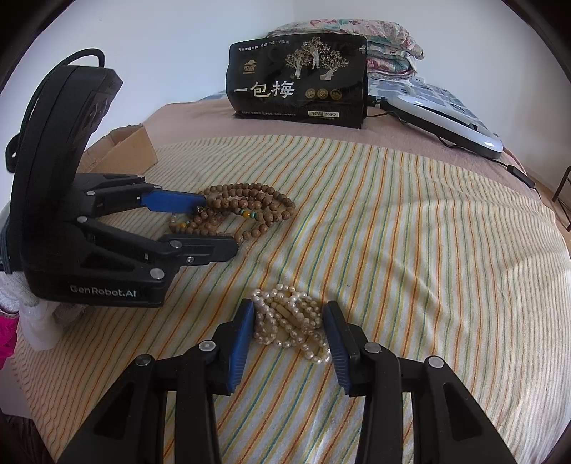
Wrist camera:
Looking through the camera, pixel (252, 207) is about 164 mm away.
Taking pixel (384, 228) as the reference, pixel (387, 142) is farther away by 96 mm.
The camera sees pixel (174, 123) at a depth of 400 mm.
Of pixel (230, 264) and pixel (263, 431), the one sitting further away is pixel (230, 264).
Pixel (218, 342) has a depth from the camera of 80 mm.
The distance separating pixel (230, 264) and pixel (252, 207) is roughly 48 mm.
